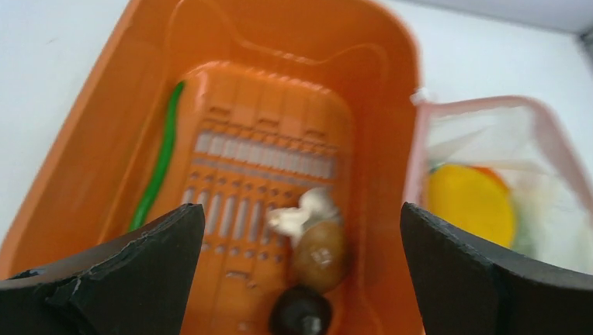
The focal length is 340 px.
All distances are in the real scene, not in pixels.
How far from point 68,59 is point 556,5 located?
0.887 m

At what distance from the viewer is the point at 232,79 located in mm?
471

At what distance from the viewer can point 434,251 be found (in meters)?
0.108

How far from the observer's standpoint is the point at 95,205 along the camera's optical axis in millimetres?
296

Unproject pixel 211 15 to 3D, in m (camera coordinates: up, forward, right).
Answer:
(0.181, 0.395, -0.101)

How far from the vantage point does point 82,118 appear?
0.252m

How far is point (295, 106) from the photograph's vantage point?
18.54 inches

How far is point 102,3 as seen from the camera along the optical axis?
1.572 ft

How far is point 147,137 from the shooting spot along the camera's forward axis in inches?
14.95

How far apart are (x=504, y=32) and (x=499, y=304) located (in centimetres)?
77.4

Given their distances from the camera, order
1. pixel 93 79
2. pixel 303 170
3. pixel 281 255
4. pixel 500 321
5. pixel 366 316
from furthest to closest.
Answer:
pixel 303 170
pixel 281 255
pixel 366 316
pixel 93 79
pixel 500 321

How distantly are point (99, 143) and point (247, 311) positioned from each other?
216mm

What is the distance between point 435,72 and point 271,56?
30.6cm

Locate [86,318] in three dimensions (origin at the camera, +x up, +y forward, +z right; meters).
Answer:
(-0.032, 0.070, -0.044)

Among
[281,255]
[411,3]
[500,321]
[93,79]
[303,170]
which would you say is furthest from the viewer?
[411,3]

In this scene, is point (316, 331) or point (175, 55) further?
point (175, 55)

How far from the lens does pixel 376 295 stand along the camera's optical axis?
12.00 inches

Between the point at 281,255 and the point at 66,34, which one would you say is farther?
the point at 66,34

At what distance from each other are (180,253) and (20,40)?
479 millimetres

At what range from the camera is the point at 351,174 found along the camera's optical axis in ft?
1.427

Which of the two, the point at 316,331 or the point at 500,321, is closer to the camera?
the point at 500,321

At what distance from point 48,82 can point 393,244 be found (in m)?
0.444

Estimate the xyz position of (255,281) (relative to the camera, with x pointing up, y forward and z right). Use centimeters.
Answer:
(-12.4, 36.0, -4.5)
